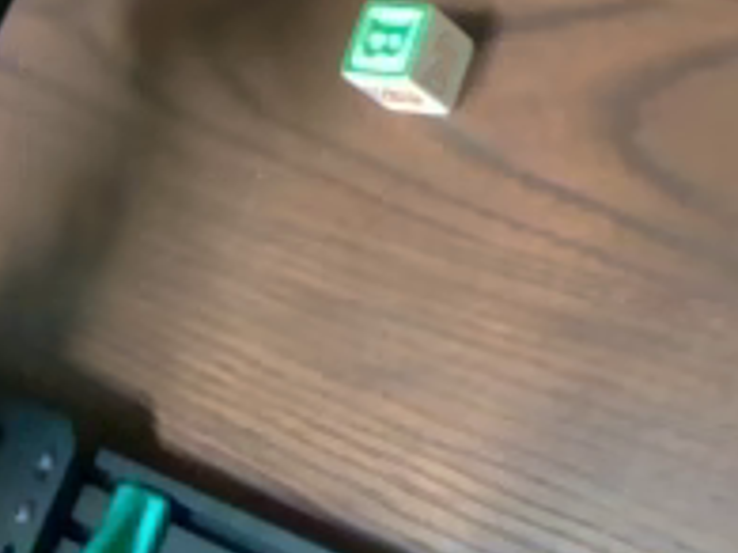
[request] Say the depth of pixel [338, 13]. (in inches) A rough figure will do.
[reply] 19 inches, roughly.
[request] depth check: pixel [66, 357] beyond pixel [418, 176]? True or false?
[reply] true
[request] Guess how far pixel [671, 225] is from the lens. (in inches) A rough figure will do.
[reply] That's 15 inches.
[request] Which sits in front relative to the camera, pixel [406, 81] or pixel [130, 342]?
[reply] Pixel [406, 81] sits closer.
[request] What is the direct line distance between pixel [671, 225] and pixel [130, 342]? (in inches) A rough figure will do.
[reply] They're about 9 inches apart.
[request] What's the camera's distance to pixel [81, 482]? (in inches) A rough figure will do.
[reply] Close to 18 inches.
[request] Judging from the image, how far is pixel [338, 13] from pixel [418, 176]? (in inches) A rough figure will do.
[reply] The distance is about 3 inches.
